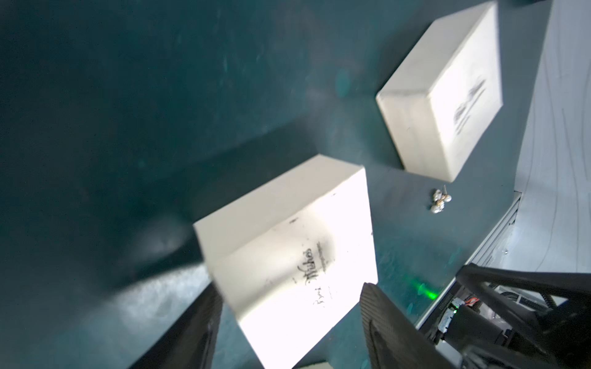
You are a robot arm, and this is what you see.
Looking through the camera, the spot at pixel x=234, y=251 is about 72 millimetres away.
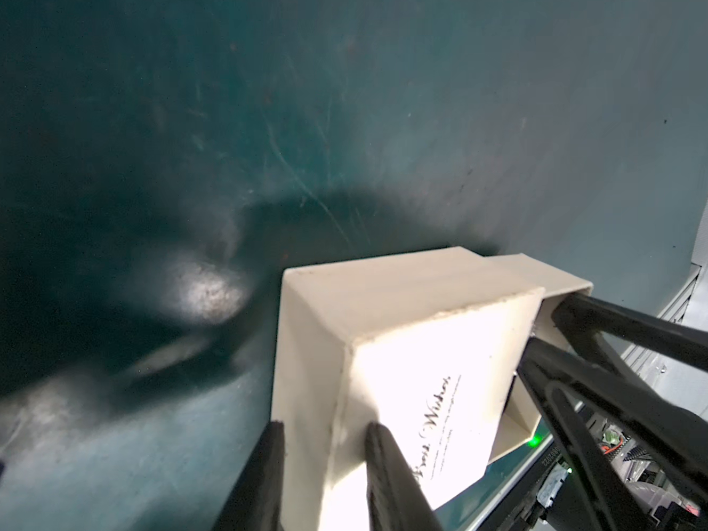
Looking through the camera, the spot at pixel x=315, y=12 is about 79 millimetres away.
